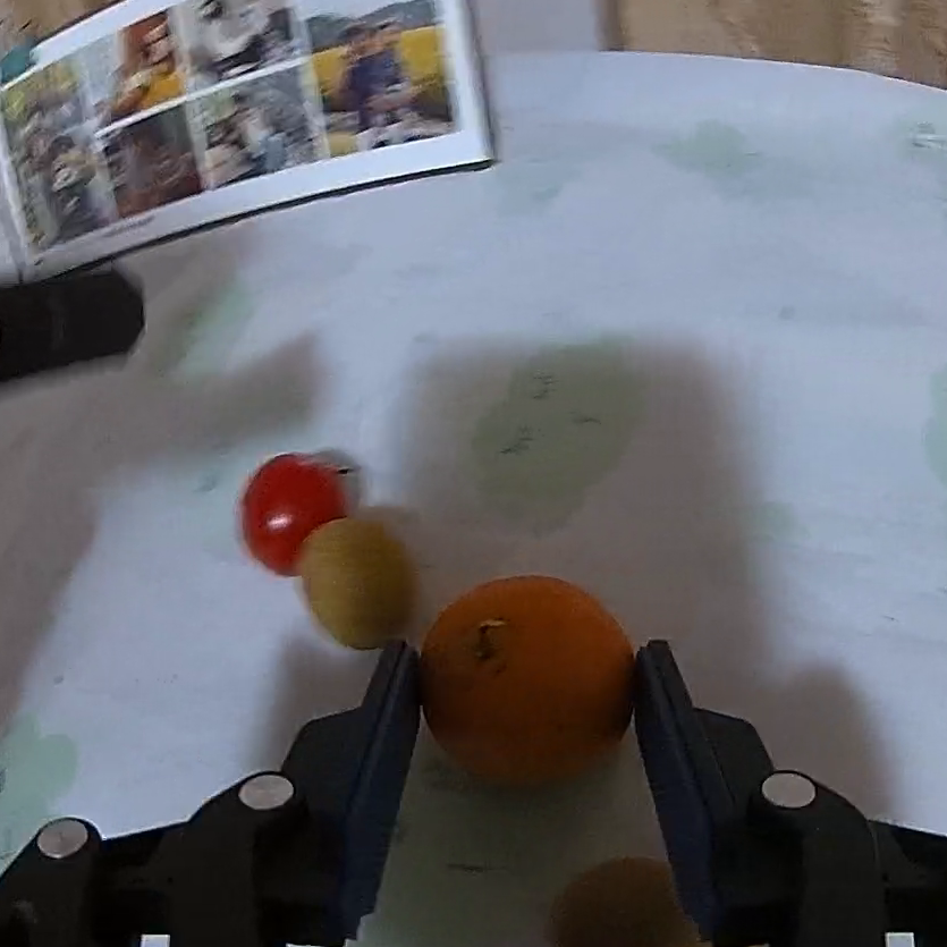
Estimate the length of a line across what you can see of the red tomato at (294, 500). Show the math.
Actual span ≈ 2.9 cm
Endpoints: (249, 554), (329, 460)
Apparent span = √((329 - 249)² + (554 - 460)²) = 123 px
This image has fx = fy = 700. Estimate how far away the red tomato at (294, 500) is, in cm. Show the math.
Distance = focal length · actual span / apparent span = 700 · 2.9 / 123 = 16.5 cm
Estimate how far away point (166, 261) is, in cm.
30.9
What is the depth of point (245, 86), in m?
0.286
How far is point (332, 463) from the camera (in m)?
0.188
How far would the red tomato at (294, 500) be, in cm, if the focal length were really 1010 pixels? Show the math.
Distance = focal length · actual span / apparent span = 1010 · 2.9 / 123 = 23.8 cm
